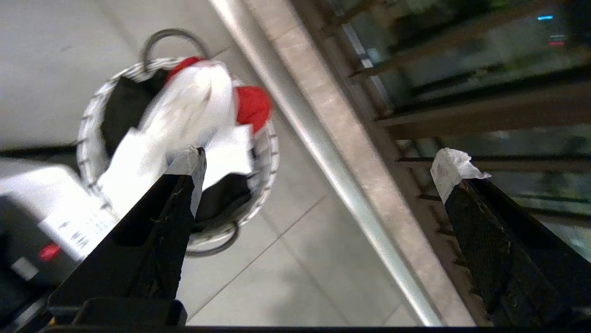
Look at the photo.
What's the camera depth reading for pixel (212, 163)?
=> 50.0 cm
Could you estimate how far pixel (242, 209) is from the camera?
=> 55.8 cm
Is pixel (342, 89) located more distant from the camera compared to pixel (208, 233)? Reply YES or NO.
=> YES
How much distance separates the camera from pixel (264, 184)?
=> 56.4 cm
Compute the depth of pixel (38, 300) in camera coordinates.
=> 53.8 cm
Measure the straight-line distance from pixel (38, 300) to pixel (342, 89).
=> 75.3 cm
